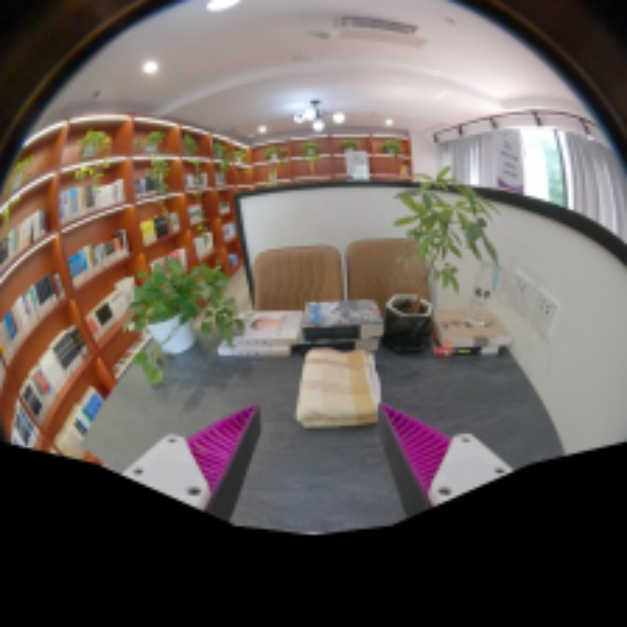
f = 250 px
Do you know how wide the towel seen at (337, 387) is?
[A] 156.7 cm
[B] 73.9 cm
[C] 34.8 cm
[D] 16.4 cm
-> D
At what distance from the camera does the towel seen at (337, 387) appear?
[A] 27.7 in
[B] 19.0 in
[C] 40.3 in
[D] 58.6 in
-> B
